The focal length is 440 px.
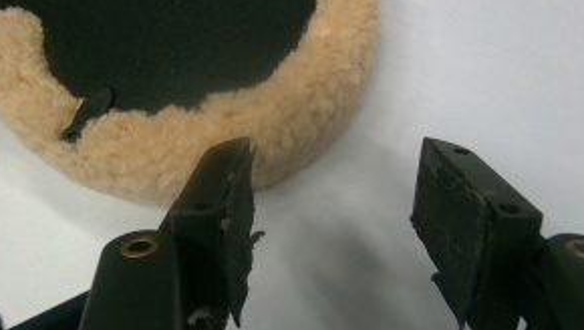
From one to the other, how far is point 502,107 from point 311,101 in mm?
72

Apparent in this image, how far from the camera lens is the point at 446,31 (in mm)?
165

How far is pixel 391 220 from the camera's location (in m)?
0.131

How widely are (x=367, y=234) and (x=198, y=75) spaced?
0.223 feet

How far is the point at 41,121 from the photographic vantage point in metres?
0.121

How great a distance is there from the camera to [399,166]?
139 mm

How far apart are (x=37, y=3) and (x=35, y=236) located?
7.9 centimetres

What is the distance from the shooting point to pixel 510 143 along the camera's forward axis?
0.141 meters

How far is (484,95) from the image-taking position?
150 mm

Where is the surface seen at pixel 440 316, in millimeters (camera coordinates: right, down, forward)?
(39, 40, 117)

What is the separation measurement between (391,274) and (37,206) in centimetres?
11.2

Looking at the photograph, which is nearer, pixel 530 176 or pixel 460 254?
pixel 460 254

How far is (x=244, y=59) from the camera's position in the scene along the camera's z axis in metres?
0.129

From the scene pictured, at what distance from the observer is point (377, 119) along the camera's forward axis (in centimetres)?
14.8

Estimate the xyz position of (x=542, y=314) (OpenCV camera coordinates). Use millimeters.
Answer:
(37, 22, 65)

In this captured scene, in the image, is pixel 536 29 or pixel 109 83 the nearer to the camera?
pixel 109 83

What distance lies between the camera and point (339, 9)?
131 millimetres

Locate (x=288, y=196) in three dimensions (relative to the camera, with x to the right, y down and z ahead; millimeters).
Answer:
(-1, 10, 136)

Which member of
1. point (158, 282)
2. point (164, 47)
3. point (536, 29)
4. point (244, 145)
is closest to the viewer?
point (158, 282)

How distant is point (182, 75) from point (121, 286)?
0.080m

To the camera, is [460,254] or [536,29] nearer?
[460,254]

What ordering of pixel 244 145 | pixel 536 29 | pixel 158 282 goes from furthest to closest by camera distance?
pixel 536 29, pixel 244 145, pixel 158 282

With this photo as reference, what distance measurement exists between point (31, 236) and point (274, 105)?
87 mm
